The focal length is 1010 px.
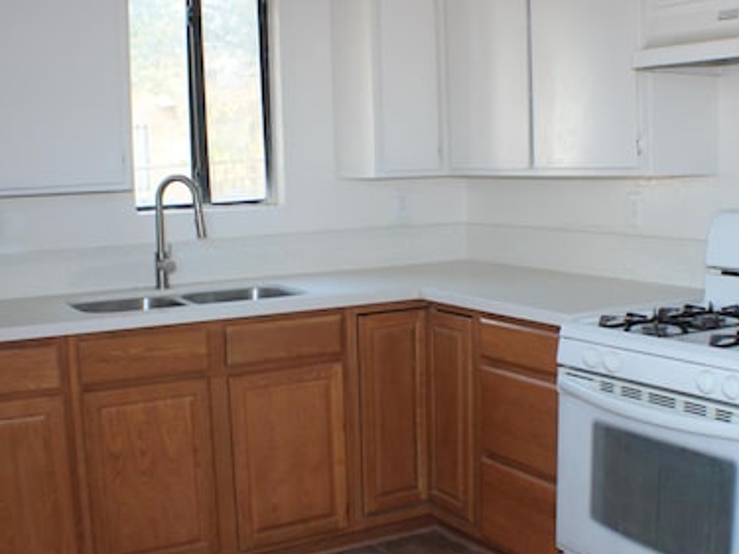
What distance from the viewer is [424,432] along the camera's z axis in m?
3.53

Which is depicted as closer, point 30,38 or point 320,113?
point 30,38

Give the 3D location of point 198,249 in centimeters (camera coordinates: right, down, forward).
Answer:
(-64, -10, 375)

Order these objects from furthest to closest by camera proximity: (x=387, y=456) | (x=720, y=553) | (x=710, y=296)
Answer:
1. (x=387, y=456)
2. (x=710, y=296)
3. (x=720, y=553)

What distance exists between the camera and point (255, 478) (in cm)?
326

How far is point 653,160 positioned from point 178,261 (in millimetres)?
1725

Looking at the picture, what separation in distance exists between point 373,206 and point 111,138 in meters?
1.22

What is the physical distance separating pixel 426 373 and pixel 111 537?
3.81ft

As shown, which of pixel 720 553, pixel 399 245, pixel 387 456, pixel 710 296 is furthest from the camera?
pixel 399 245

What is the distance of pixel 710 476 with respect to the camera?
2281mm

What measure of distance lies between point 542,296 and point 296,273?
3.73ft

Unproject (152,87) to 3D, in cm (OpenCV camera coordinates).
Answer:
(-80, -70, 373)

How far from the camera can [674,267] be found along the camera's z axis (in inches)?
131

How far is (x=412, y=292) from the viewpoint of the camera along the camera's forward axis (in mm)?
3446

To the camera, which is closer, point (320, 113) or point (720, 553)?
point (720, 553)

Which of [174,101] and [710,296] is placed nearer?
[710,296]

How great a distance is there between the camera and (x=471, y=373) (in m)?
3.27

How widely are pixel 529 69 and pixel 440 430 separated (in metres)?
1.27

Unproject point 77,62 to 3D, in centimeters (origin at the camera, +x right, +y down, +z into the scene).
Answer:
(-93, -68, 320)

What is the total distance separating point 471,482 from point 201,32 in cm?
193

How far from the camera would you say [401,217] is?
4.19 meters

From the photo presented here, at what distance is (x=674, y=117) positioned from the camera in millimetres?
3033

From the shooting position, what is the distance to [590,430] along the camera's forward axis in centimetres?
261
